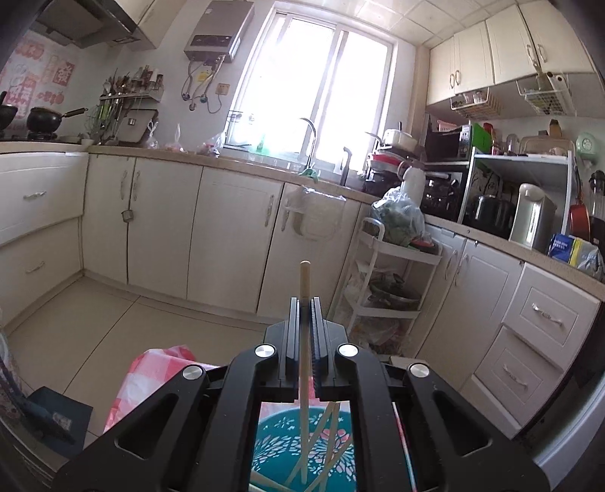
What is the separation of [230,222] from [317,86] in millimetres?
1234

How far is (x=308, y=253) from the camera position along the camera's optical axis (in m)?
1.069

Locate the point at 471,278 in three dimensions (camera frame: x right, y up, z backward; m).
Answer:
(0.672, -0.129, -0.733)

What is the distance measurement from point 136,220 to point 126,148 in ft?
1.202

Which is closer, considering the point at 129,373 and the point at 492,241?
the point at 129,373

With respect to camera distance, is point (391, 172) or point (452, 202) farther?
point (391, 172)

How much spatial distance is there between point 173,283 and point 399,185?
136.5 centimetres

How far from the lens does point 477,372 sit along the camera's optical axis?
571 millimetres

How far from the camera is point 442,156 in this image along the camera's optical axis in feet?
4.103

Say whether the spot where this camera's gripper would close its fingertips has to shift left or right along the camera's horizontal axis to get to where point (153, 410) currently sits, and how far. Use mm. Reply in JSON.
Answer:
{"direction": "left", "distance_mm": 43}

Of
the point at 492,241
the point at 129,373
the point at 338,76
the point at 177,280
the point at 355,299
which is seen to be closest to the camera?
the point at 129,373

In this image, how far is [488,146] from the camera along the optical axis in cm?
93.6

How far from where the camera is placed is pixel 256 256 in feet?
3.444

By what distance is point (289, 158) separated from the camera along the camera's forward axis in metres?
1.532

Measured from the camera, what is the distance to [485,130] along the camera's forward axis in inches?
36.51

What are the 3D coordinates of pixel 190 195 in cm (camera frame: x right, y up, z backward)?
(-48.8, 22.4, -93.6)

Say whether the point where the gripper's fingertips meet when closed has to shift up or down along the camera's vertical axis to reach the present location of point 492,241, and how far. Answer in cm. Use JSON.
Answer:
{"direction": "up", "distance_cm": 5.2}

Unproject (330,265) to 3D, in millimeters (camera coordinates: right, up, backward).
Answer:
(140, -95, -1104)

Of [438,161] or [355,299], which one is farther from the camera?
[438,161]

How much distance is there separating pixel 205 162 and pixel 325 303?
88.7 cm

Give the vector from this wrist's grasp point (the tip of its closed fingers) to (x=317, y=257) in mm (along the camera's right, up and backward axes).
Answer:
(79, -19, -951)

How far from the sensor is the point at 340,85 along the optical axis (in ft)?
4.729

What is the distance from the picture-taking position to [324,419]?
14.8 cm

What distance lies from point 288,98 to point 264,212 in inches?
39.10

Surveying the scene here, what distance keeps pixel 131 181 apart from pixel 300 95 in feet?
4.104

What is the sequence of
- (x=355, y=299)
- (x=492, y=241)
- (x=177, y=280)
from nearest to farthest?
(x=492, y=241) < (x=355, y=299) < (x=177, y=280)

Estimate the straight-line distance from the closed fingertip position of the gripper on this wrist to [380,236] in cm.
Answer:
78.3
